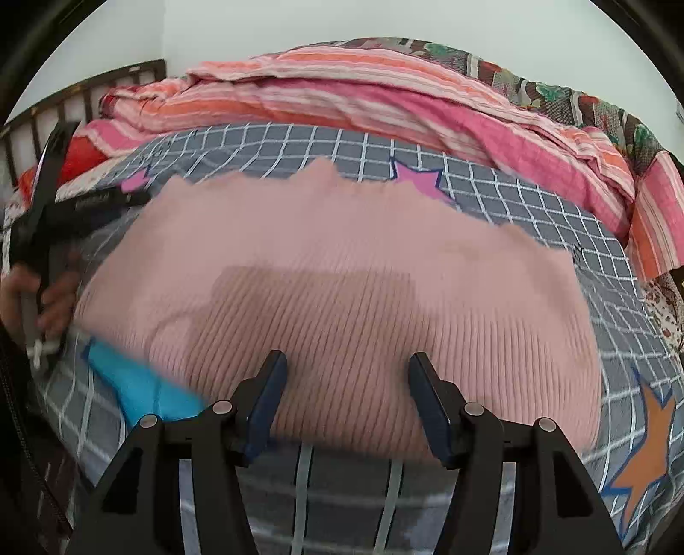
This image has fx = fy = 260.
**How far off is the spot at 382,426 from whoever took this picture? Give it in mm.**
around 103 millimeters

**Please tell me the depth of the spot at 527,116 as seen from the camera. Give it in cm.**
around 31.8 centimeters

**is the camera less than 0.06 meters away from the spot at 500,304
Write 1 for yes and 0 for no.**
0

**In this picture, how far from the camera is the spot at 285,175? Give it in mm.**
around 324 millimeters

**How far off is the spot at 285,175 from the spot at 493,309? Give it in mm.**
around 299 millimeters

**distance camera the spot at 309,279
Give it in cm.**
around 15.3 centimeters

